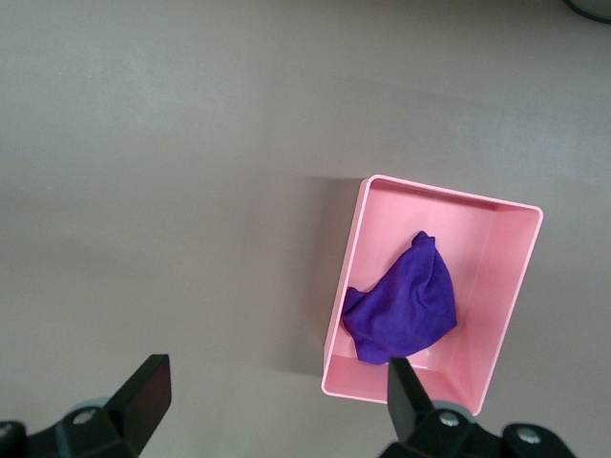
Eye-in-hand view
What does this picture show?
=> A purple cloth lies crumpled in a pink rectangular bin on a plain grey surface, with black gripper fingers at the bottom edge.
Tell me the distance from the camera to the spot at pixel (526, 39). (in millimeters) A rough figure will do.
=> 538mm
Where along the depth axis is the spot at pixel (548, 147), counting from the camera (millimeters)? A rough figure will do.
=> 570mm
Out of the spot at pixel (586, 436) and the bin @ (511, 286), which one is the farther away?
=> the spot at pixel (586, 436)
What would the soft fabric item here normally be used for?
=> Wiping and cleaning surfaces
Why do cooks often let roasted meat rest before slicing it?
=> Resting helps the meat hold on to its juices when it is cut.
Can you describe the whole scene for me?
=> The camera looks down on a smooth grey surface where a pink open container sits right of centre with a bunched-up purple cloth inside. Two black gripper fingers with visible screws reach in from the bottom, and the right one is close to the container. Part of a dark, rounded edge shows in the top right corner, and the rest of the surface is mostly bare.
